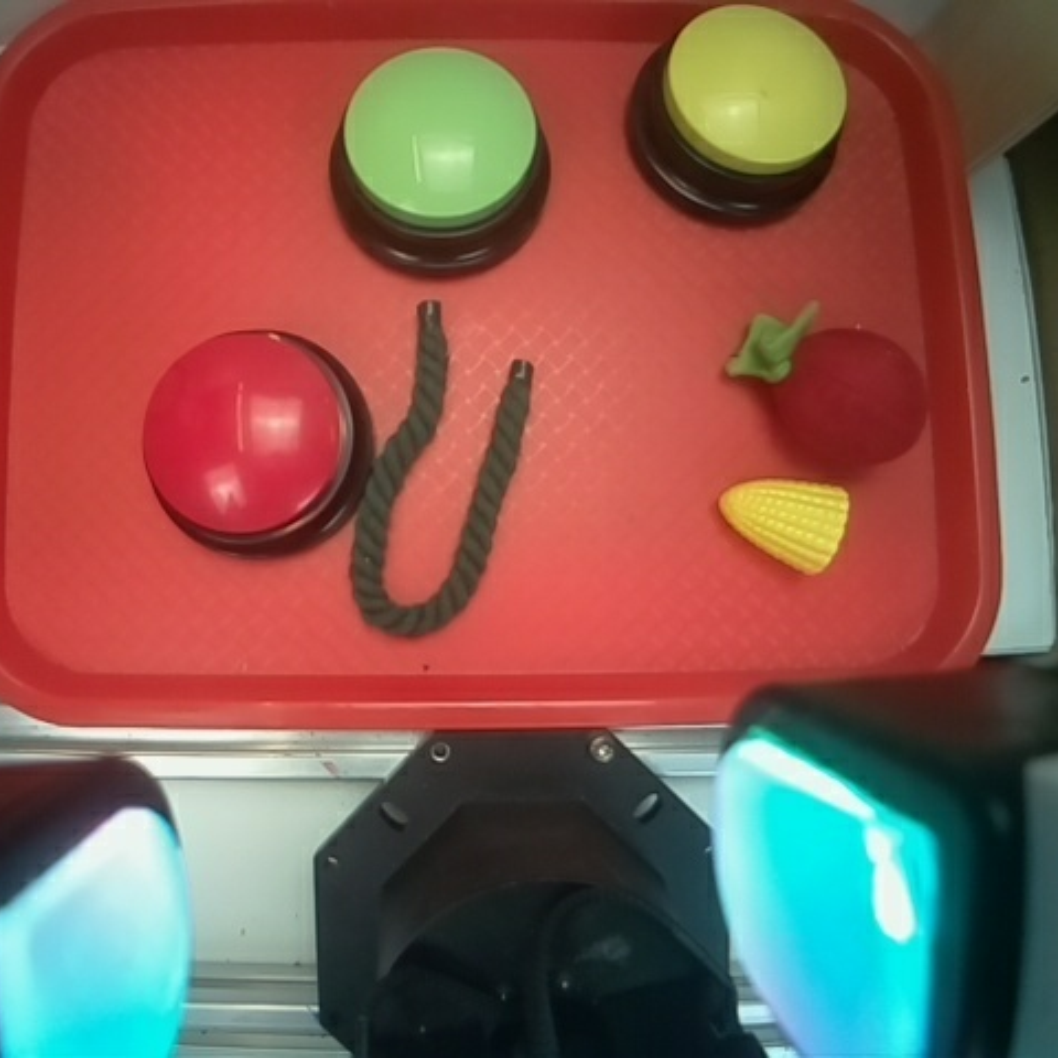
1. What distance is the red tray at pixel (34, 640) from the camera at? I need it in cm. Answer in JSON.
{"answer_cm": 28.0}
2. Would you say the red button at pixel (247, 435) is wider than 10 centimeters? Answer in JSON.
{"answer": false}
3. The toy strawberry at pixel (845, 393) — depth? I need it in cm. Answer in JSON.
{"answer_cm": 25.9}
